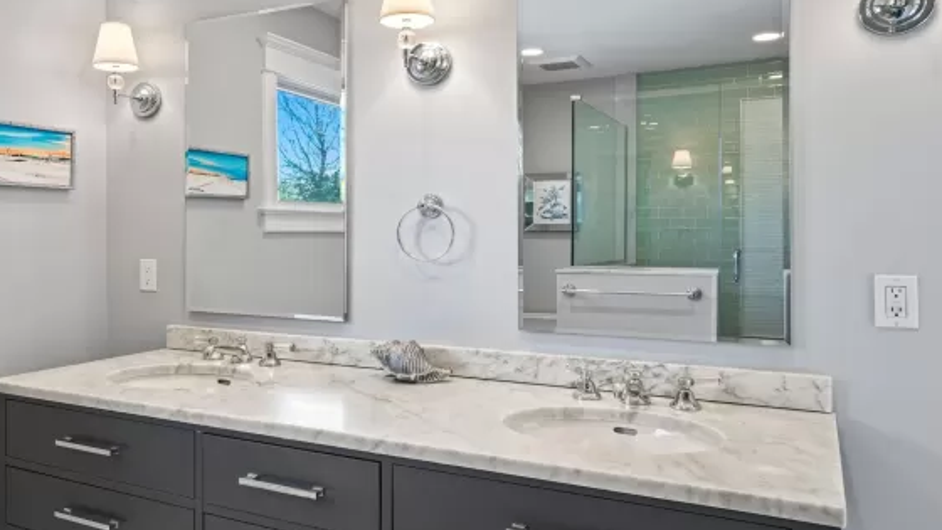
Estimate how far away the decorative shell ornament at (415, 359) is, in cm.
201.0
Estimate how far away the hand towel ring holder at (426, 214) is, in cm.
213.5
